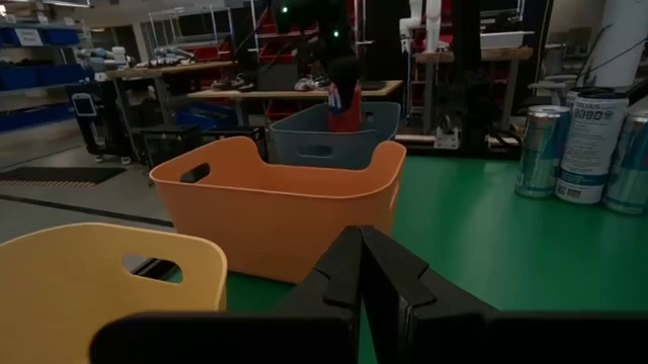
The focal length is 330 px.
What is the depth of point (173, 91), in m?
3.508
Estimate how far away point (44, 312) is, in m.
0.250
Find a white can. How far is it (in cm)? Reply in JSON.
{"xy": [599, 109], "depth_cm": 41.9}
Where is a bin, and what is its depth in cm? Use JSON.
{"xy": [270, 210], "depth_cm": 32.0}
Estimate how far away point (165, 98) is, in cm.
320.6
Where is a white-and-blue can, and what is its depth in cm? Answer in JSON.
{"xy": [626, 190], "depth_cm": 43.1}
